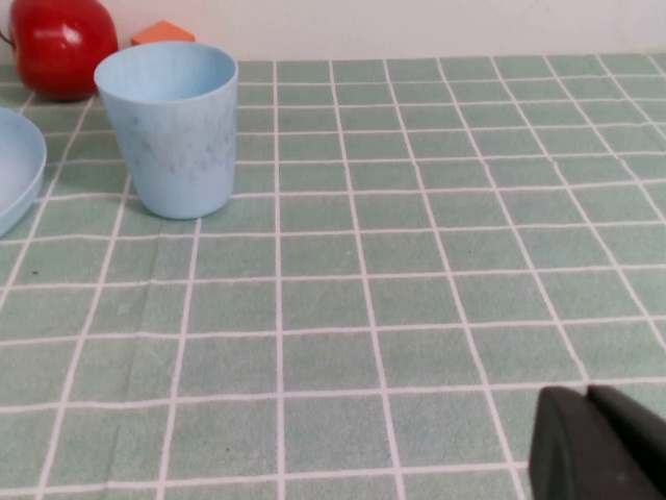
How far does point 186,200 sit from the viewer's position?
38.5cm

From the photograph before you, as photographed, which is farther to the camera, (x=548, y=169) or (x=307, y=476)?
(x=548, y=169)

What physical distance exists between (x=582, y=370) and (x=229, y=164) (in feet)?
0.756

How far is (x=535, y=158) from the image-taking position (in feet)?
1.531

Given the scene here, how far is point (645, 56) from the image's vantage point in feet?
1.992

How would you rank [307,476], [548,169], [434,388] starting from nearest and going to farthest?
1. [307,476]
2. [434,388]
3. [548,169]

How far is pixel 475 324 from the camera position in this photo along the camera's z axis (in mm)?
337

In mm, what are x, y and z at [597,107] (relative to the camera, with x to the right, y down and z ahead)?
(228, -125, 530)

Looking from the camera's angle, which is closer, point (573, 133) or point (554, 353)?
point (554, 353)

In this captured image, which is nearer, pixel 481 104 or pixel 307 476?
pixel 307 476

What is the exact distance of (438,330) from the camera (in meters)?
0.332

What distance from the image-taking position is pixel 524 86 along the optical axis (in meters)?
0.555

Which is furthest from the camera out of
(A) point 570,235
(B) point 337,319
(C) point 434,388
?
(A) point 570,235

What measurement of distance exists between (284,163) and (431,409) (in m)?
0.224

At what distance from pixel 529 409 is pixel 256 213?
0.203 meters

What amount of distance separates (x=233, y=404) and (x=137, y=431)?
43 mm

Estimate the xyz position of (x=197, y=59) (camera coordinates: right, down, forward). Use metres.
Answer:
(-0.078, -0.122, 0.389)

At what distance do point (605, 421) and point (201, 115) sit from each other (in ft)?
0.945

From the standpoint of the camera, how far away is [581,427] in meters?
0.095

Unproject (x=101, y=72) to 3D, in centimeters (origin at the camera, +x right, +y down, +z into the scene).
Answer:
(-12.4, -10.3, 35.3)

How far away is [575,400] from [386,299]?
24.4 centimetres

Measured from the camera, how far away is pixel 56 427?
0.280m

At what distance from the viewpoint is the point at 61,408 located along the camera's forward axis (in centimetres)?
28.7
